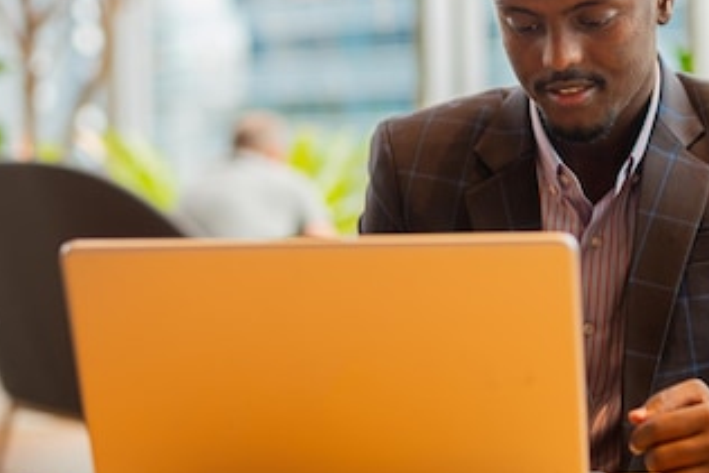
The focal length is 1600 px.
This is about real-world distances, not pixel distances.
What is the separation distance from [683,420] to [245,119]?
157 inches

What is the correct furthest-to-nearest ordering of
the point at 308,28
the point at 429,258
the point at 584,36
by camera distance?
the point at 308,28, the point at 584,36, the point at 429,258

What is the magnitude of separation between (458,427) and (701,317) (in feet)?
2.22

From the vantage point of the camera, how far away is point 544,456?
3.82 feet

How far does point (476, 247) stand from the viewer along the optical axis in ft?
3.61

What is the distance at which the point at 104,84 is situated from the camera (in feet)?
20.0

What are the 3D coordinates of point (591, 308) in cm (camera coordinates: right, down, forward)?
(27, 8, 181)

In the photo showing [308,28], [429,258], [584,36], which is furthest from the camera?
[308,28]

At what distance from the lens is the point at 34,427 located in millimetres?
5726

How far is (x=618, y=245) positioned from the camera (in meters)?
1.82

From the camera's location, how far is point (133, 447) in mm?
1231

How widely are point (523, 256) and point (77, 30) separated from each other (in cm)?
514

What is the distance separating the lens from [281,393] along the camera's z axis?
1.18 m

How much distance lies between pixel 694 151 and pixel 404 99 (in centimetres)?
403

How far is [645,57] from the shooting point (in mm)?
1734

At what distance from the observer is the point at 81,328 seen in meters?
1.18

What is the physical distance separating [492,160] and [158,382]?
0.79 metres

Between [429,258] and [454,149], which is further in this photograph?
[454,149]

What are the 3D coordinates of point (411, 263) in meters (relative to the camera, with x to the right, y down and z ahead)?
(0.04, 0.02, 1.12)

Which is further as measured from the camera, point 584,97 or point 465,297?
point 584,97

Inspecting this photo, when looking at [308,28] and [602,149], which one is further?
[308,28]

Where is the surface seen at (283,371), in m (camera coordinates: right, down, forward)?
(-0.05, 0.10, 1.17)

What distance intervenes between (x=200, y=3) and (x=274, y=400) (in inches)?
203
